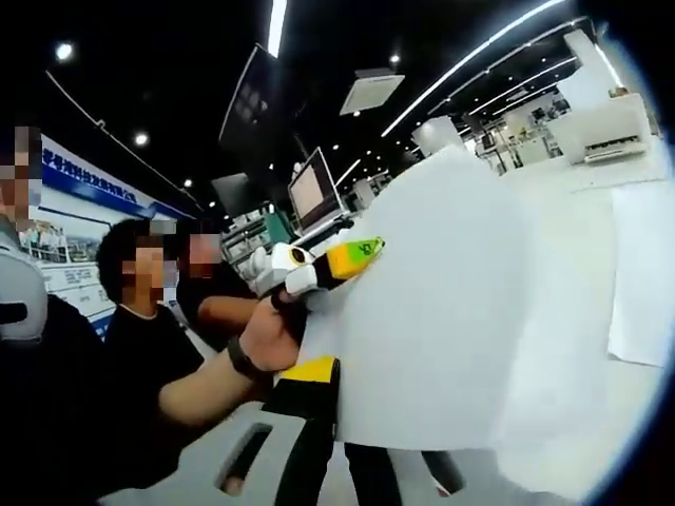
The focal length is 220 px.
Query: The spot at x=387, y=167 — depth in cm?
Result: 476 cm.
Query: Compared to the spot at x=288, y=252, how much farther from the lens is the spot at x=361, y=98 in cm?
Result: 243 cm.
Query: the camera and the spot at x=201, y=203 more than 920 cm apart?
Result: No.
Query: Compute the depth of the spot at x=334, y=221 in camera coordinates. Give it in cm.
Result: 66 cm.
